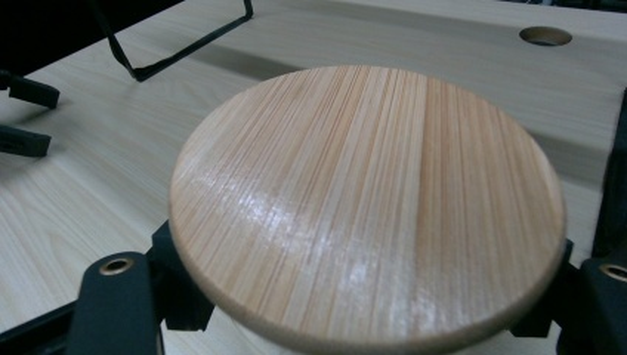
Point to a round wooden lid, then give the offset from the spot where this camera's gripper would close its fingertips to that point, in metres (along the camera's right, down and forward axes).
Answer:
[368, 200], offset (0.004, -0.001, -0.041)

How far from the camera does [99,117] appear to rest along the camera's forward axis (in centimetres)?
34.2

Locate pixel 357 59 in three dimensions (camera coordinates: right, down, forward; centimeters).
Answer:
(5.0, -13.2, 36.2)

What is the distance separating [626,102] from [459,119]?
28.6cm

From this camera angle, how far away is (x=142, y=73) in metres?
0.385

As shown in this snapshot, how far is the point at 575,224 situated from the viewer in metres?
0.197

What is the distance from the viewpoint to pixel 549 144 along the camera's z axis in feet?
0.802

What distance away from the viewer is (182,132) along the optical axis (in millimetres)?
306

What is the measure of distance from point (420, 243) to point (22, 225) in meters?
0.311

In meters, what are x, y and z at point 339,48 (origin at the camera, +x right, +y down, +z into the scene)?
(0.032, -0.155, 0.384)

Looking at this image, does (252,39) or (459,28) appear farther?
(252,39)

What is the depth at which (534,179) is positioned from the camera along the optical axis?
0.075 m

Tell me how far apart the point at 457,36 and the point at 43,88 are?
470 mm

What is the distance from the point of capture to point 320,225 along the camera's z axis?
0.067 metres

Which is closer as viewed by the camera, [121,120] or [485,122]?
[485,122]

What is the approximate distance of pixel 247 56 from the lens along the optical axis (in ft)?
1.301

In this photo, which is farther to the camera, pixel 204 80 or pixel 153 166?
pixel 204 80
